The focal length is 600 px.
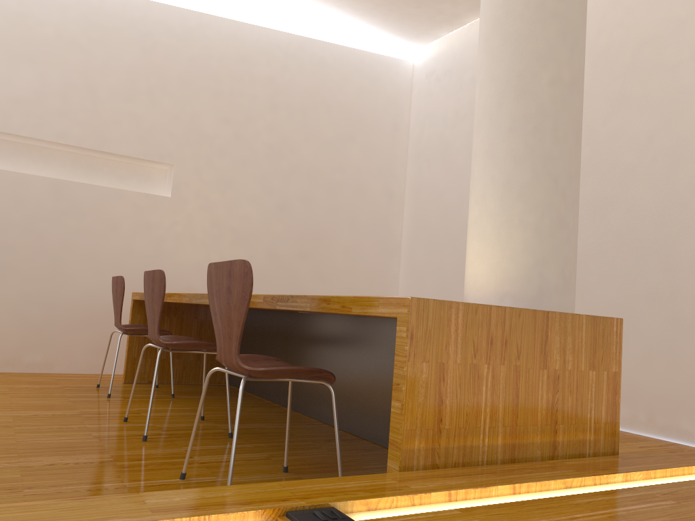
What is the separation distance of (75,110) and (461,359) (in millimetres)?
3968

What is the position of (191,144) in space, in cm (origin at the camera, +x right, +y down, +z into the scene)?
(-125, -93, 483)

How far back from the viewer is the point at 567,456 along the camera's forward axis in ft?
5.22

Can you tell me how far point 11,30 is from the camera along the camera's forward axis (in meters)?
4.21

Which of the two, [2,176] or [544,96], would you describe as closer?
[544,96]

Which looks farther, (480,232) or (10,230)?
(10,230)

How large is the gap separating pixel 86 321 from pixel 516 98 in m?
3.46

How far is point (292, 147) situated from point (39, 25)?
209 centimetres

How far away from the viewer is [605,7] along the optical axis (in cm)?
407

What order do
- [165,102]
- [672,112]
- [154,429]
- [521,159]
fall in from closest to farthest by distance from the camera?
[521,159], [154,429], [672,112], [165,102]

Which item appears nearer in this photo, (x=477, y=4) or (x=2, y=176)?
(x=2, y=176)

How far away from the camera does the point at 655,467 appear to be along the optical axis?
1.53m

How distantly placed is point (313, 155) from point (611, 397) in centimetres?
406

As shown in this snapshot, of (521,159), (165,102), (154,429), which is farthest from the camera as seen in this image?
(165,102)

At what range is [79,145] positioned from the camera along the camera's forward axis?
4.41 m

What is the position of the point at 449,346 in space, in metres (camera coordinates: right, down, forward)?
(0.24, 0.20, 1.40)

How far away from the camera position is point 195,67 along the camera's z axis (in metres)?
4.87

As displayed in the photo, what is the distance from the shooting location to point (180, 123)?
479 cm

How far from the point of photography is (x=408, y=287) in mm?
5645

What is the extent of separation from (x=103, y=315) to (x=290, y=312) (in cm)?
169

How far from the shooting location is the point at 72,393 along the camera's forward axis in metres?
3.45

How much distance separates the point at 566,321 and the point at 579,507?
58 centimetres

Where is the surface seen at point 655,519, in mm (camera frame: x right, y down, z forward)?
(560, 470, 1092)
